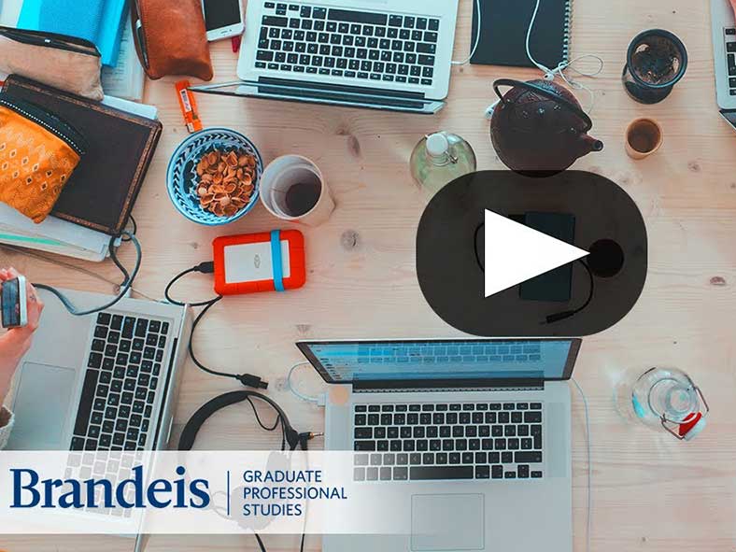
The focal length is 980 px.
Operator: What's the straight distance from the black cast iron teapot at column 540, row 127 over to the silver laptop at column 99, row 376 in cm?
Robot: 72 centimetres.
Operator: Estimate the camera's range to the black charging cable at column 202, row 314. In cm, please.
Robot: 147 centimetres.
Operator: What is the distance between the camera and the laptop keyboard at column 447, row 442 in cm?
Robot: 142 centimetres.
Operator: How far is the over-ear headphone from me, looking through this camera in cm?
Robot: 144 centimetres.
Operator: Distance of the black cast iron teapot from the lens in cm?
Robot: 132 centimetres.
Operator: Taking 70 centimetres as the threshold, is the brown leather pencil case beyond it from the camera? True or false?
Robot: True.
Operator: Report the depth value at the silver laptop at column 99, row 376. In cm, please.
Robot: 141 centimetres.
Operator: Guess how far pixel column 48, row 79 is from the lens. In cm, please.
Robot: 145 centimetres.
